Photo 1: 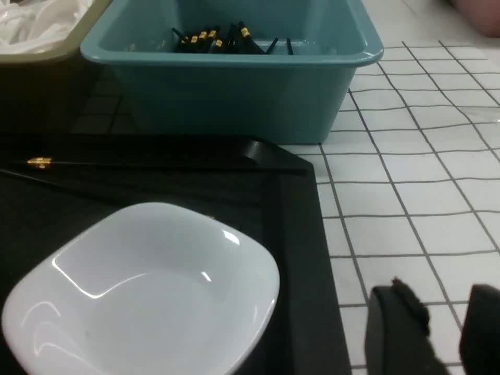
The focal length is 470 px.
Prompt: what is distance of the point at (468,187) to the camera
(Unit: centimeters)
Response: It's 36.5 centimetres away.

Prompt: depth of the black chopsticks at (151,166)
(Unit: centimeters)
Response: 38.3 centimetres, roughly.

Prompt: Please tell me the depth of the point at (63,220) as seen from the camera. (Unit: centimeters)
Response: 33.7 centimetres or so.

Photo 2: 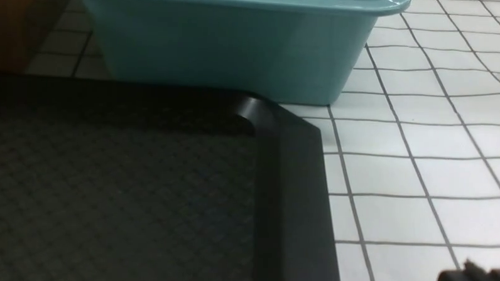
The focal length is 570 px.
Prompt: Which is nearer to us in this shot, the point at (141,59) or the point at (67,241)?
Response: The point at (67,241) is closest.

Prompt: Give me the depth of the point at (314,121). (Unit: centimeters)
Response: 40.2 centimetres.

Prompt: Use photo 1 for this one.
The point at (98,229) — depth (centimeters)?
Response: Looks like 29.0 centimetres.

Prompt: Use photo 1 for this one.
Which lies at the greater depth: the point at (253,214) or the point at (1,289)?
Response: I'd go with the point at (253,214).

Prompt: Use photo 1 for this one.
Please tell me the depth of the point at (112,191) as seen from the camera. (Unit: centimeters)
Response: Close to 36.1 centimetres.

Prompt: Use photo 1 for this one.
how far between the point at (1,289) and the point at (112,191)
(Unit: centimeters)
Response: Just about 10.4 centimetres.

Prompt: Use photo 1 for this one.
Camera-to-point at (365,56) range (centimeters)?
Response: Close to 34.5 centimetres.

